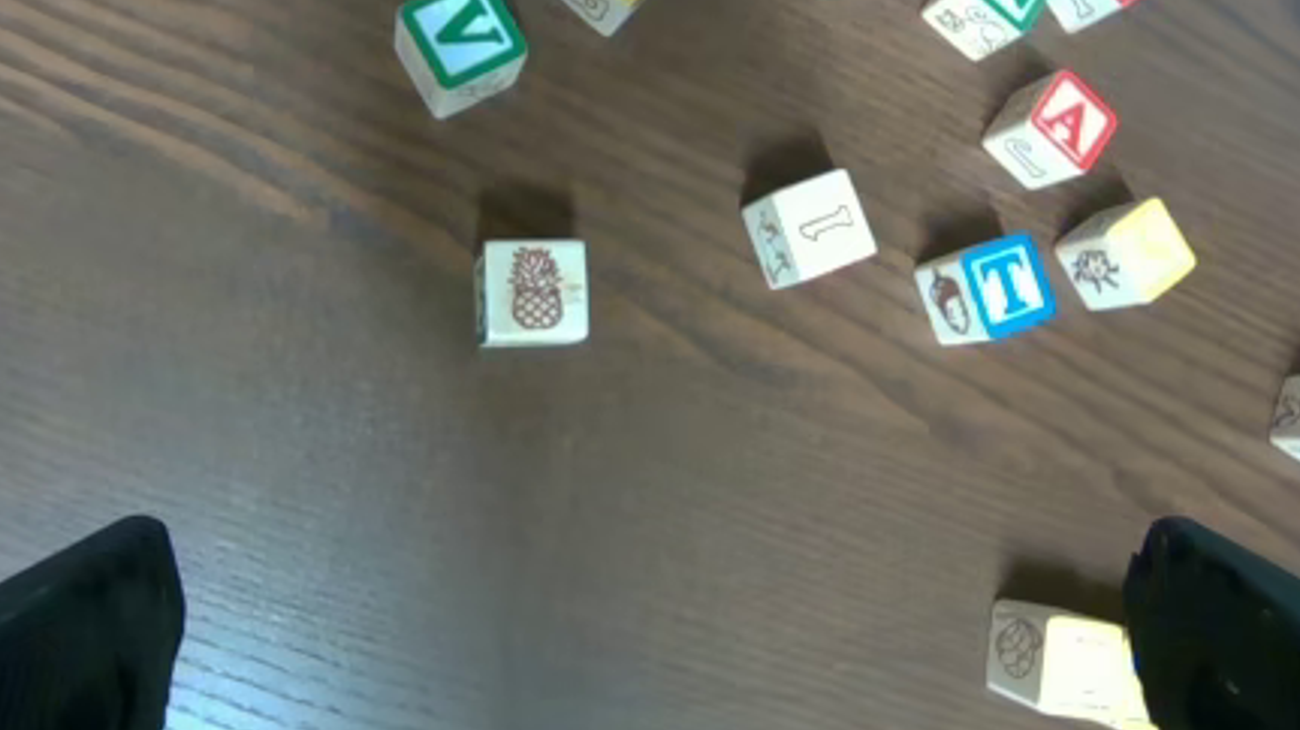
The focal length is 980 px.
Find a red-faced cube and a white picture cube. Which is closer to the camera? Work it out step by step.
Red-faced cube: pixel (1051, 128), depth: about 35.2 cm
White picture cube: pixel (809, 233), depth: about 31.8 cm
Compare the depths: 31.8 < 35.2
Answer: white picture cube
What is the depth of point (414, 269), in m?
0.31
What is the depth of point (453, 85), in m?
0.29
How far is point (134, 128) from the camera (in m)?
0.30
